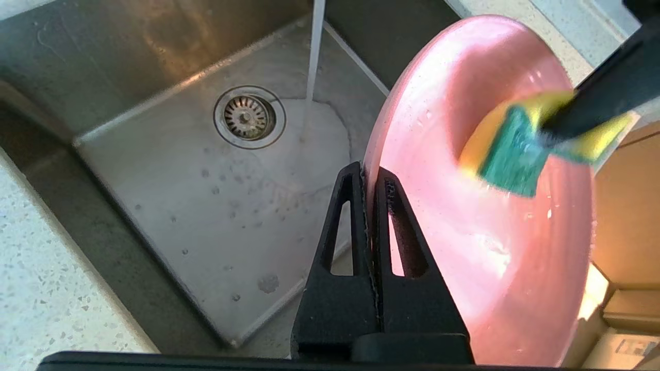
depth from camera for the pink plate
[1] 20.6cm
[2] 38.6cm
Answer: 1
Planning a pinch grasp: is the drain strainer at pixel (x=248, y=112) narrower than the 20cm finger gap?
[1] Yes
[2] No
Answer: 1
How long would a straight line from the pink plate at pixel (x=509, y=241) to the drain strainer at pixel (x=248, y=112) be?
[1] 46.6cm
[2] 13.1cm
[3] 24.7cm
[4] 6.9cm
Answer: 1
What's the distance from my viewpoint to the drain strainer at pixel (x=248, y=112)?
[1] 129.7cm
[2] 195.8cm
[3] 56.9cm
[4] 85.9cm
Answer: 3
